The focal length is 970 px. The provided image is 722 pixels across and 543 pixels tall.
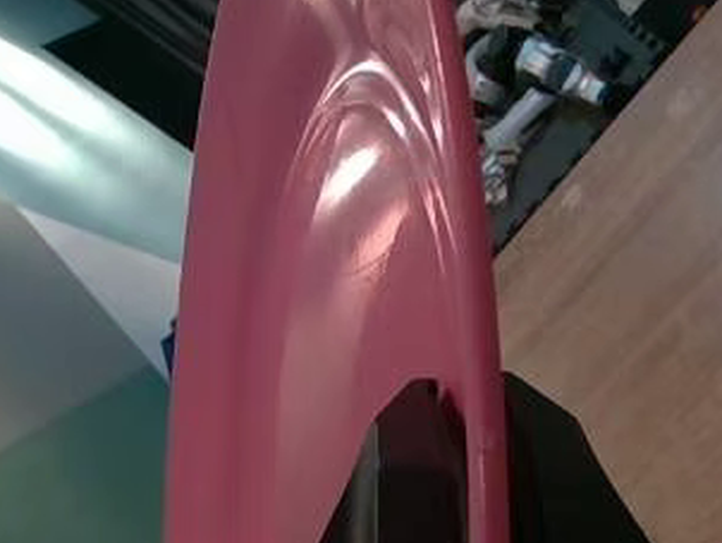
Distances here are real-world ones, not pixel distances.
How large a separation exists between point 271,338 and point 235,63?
5.8cm

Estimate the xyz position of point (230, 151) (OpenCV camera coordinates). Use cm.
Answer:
(-2.9, -2.6, 21.3)

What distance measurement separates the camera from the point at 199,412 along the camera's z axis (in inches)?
9.06

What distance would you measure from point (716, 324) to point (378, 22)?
0.989 ft

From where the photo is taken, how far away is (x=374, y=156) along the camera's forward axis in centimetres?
16.4

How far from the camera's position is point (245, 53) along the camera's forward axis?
0.20 m

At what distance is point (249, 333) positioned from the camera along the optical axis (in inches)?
8.53

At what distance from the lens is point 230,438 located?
0.22 m

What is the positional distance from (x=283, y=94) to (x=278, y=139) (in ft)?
0.03

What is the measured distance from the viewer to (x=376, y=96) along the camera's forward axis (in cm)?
15.9

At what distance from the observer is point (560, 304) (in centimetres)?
61.3

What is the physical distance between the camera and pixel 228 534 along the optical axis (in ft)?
0.71

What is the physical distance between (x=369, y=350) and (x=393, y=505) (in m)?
0.09

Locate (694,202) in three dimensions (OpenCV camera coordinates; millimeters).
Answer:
(178, -37, 519)

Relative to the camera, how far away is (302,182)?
193mm

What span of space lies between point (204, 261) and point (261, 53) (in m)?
0.06

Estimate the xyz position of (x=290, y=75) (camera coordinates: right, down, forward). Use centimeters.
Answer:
(-1.4, -3.8, 19.0)
